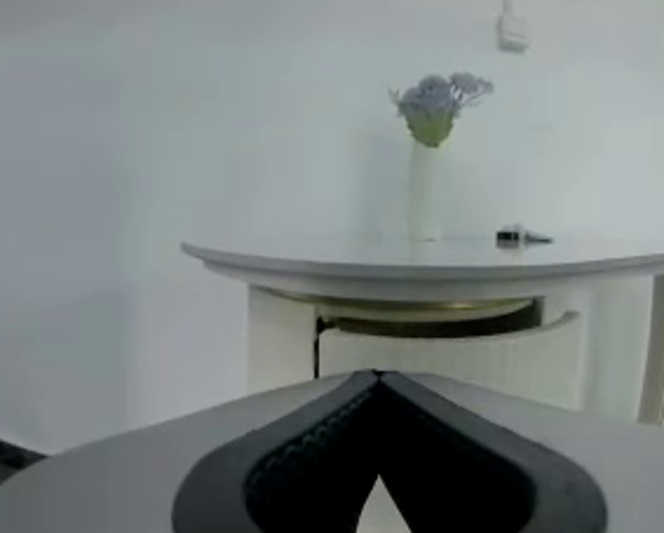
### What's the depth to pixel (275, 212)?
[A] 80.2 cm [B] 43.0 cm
A

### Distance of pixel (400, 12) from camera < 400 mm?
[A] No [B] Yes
A

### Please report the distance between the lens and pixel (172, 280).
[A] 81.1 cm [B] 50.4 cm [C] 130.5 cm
A

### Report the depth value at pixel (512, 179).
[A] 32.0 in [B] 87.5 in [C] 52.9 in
A

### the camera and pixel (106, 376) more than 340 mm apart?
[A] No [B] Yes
B

